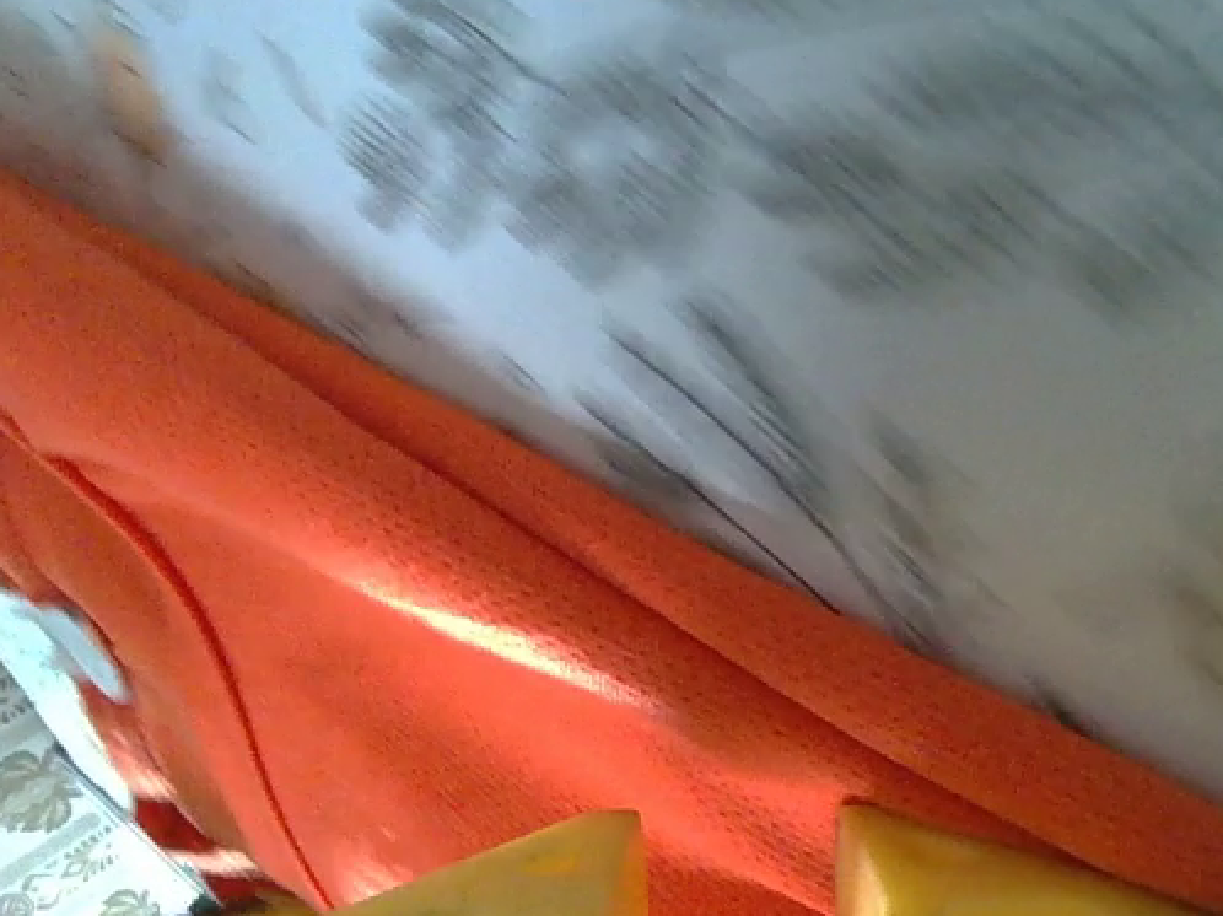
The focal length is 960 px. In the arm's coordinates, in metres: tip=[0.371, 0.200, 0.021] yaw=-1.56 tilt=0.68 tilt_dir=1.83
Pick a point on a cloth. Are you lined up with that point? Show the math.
Cloth: at (408, 647)
Going straight down, the gripper lands at: (764, 832)
Offset right in the picture ≈ -0.057 m
Offset up in the picture ≈ -0.005 m, ignoring height (the point only appears above the landing spot because of the viewpoint)
Picture right, in the arm's axes = (cos(yaw), sin(yaw)) = (cos(-1.56), sin(-1.56)) = (0.011, -1.000)
Picture up, in the arm's axes = (-sin(yaw), cos(yaw)) = (1.000, 0.011)
Move = offset right * picture right + offset up * picture up = -0.057 * (0.011, -1.000) + (-0.005) * (1.000, 0.011) = (-0.006, 0.057) m
New position = tip + move = (0.371, 0.200) + (-0.006, 0.057) = (0.365, 0.257) m
Distance to move = sqrt((-0.006)^2 + 0.057^2) = 0.057 m
Lined up (within 0.02 m)? 0.057 >= 0.02, so no
